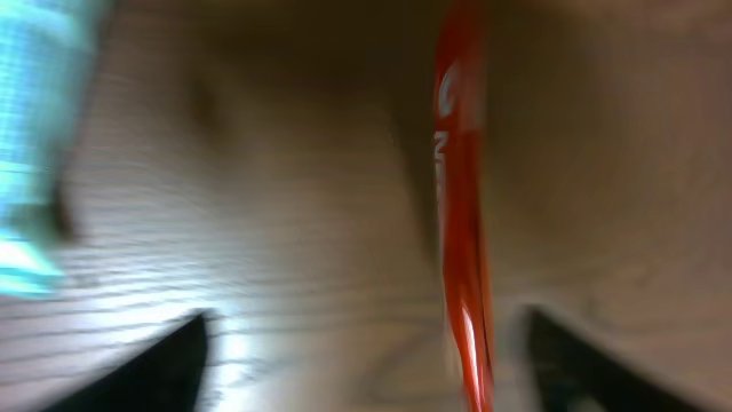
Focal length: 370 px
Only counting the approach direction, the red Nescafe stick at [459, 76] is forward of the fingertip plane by 12 centimetres.
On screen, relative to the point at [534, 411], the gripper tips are higher.
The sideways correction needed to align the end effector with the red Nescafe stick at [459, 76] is 5 centimetres to the right.
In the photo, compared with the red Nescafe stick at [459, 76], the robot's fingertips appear lower.
